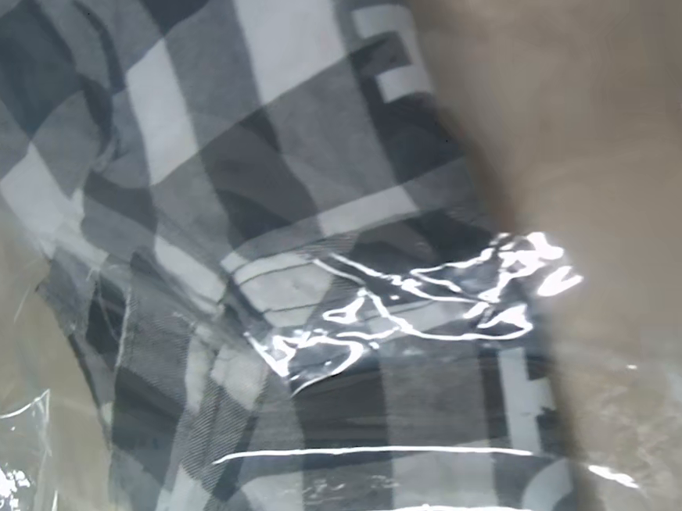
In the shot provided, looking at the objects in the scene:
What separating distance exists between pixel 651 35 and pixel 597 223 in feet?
0.171

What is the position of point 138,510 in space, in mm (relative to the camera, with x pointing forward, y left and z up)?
(300, 105, -128)

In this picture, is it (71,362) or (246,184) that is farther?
(71,362)

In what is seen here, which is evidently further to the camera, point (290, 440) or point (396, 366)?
point (290, 440)

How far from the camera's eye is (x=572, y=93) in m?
0.154

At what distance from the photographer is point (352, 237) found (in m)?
0.180

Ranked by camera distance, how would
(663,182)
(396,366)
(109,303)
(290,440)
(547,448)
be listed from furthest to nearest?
1. (109,303)
2. (290,440)
3. (396,366)
4. (547,448)
5. (663,182)

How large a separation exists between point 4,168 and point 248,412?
179 millimetres

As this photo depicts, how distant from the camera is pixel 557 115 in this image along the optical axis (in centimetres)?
15.7

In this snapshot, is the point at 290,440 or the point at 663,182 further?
the point at 290,440

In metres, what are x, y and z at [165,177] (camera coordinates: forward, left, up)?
(0.213, 0.063, 0.027)

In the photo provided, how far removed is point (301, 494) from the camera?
8.16 inches

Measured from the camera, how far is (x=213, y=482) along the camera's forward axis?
239 millimetres

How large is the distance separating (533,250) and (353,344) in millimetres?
72

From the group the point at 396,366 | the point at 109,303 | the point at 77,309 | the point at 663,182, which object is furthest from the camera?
the point at 77,309

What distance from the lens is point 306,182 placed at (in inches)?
7.10

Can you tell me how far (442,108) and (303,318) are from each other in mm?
87

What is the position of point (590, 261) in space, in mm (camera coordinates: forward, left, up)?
(155, -79, -2)

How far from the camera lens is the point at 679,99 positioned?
0.137m

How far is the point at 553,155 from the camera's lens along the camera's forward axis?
0.522 ft

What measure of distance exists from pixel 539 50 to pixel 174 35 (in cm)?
12.1

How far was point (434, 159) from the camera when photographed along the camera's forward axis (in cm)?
16.0

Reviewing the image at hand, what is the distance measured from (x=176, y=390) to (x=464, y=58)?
0.601 ft
